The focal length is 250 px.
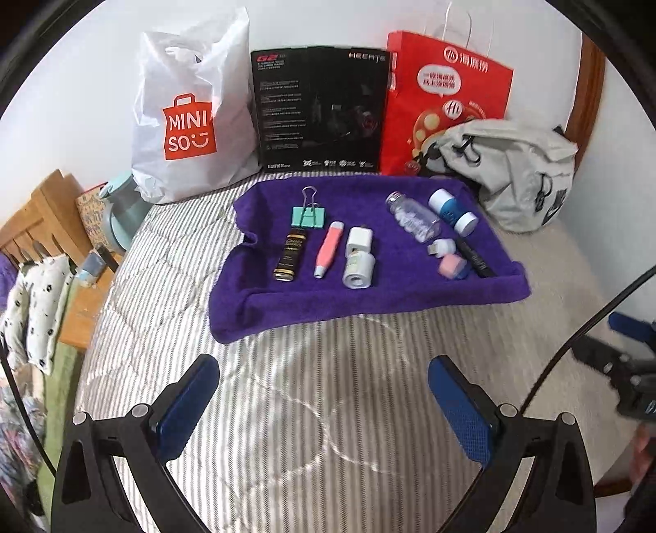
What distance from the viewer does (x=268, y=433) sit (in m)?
0.188

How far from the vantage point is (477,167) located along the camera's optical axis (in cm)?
29.8

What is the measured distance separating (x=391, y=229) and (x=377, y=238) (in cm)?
2.9

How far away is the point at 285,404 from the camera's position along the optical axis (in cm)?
20.5

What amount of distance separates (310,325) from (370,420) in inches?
4.37

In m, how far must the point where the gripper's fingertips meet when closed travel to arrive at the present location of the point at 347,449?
0.117

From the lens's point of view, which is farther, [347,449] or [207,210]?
[207,210]

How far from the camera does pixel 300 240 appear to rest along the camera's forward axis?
0.303 meters

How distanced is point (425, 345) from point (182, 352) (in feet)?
0.832

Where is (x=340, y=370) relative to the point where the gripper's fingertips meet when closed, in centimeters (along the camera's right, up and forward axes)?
(1.5, -4.5, 9.4)

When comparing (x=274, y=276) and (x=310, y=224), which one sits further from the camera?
(x=310, y=224)

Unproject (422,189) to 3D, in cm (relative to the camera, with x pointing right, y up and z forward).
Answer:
(15.7, 15.2, 36.1)

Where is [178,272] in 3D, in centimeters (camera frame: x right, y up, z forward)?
(-19.4, 1.7, 29.8)

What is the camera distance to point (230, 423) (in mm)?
192

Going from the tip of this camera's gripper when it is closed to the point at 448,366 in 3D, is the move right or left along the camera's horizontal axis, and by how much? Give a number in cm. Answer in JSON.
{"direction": "right", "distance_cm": 5.4}

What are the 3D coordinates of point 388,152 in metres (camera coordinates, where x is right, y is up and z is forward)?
(0.113, 0.230, 0.386)

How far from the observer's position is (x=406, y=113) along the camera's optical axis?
318 millimetres

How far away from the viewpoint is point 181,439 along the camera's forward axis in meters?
0.067

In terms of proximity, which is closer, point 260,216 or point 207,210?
point 260,216

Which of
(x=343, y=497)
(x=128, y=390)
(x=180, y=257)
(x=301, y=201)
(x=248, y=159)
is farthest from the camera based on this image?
(x=248, y=159)

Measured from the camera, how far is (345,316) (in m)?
0.258

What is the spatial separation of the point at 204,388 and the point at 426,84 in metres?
0.443

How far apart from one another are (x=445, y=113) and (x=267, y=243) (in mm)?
350

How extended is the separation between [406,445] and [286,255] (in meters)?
0.236

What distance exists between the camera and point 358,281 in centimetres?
26.5

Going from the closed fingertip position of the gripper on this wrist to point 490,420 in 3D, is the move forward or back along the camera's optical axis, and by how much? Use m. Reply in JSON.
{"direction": "back", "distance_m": 0.070}

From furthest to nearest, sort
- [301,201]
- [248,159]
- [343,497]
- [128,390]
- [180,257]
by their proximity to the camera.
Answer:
[248,159]
[301,201]
[180,257]
[128,390]
[343,497]
